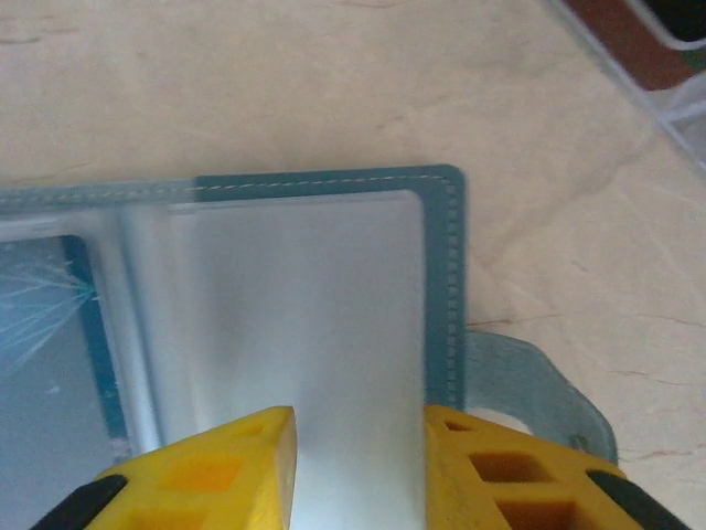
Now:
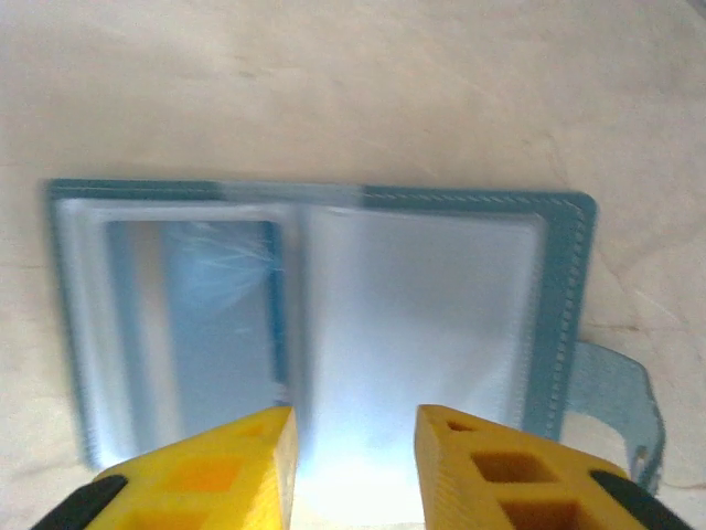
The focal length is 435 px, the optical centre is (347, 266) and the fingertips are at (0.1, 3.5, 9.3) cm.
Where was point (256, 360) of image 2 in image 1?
[82, 423]
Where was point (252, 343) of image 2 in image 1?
[73, 403]
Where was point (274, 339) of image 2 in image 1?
[102, 391]
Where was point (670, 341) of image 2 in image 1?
[542, 330]
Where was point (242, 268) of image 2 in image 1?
[44, 302]
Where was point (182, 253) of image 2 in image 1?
out of view
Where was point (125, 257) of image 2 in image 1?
out of view
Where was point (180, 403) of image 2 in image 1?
out of view
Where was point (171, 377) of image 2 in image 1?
out of view
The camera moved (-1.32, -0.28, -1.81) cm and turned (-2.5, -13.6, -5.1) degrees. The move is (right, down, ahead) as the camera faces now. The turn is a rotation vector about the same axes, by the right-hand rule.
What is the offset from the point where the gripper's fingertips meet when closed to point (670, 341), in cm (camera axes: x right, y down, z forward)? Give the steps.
In image 1: (542, 330)
Lens distortion: small
Without the rotation = (542, 330) rotated by (2.5, 13.6, 5.1) degrees = (675, 343)
Parallax in x = 675 - 670 = 5 px, too small to triangulate
Depth by eye ≈ 11.7 cm
Right of the camera = (x - centre x) × depth / focal length = (670 - 347) × 11.7 / 435 = 8.7 cm
Down from the camera = (y - centre y) × depth / focal length = (341 - 266) × 11.7 / 435 = 2.0 cm
From the fingertips = (right, down, depth) - fingertips = (8.7, 2.0, 11.7) - (0.1, 3.5, 9.3) = (8.6, -1.5, 2.4) cm
Between the fingers? no
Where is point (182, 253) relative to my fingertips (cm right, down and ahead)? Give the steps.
In image 1: out of view, so can't triangulate
Depth by eye ≈ 12.6 cm
Right of the camera = (x - centre x) × depth / focal length = (182 - 347) × 12.6 / 435 = -4.8 cm
Down from the camera = (y - centre y) × depth / focal length = (253 - 266) × 12.6 / 435 = -0.4 cm
From the fingertips = (right, down, depth) - fingertips = (-4.8, -0.4, 12.6) - (0.1, 3.5, 9.3) = (-4.9, -3.9, 3.3) cm
Between the fingers? no
